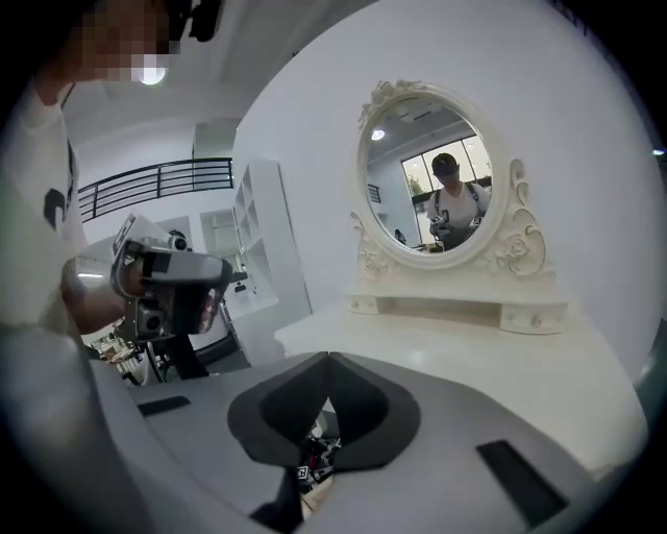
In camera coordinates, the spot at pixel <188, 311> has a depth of 13.1 centimeters.
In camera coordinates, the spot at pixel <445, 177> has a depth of 40.0 centimeters.
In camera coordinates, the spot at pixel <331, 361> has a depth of 9.6 centimeters.
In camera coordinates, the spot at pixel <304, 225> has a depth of 102.9 centimeters.
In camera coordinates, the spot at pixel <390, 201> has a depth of 56.6 centimeters.
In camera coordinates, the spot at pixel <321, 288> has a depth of 106.7 centimeters.
